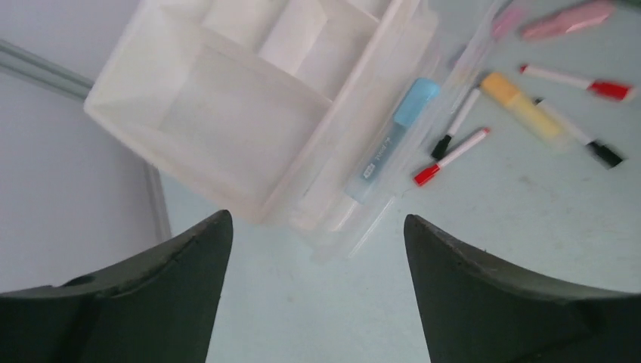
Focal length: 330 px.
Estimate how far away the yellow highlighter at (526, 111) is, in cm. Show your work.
Real size ≈ 11.1 cm
Edge pixels: (486, 77), (562, 142)
Size in pixels = √((562 - 486)² + (142 - 77)²) = 100 px
Depth = focal length × real size / size in pixels = 330 × 11.1 / 100 = 36.6 cm
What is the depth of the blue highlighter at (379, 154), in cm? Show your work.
Real size ≈ 11.7 cm
Edge pixels: (351, 196), (431, 80)
Size in pixels = √((431 - 351)² + (196 - 80)²) = 141 px
Depth = focal length × real size / size in pixels = 330 × 11.7 / 141 = 27.4 cm
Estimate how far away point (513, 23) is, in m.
0.396
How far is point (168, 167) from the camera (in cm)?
21.8
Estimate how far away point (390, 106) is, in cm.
28.9
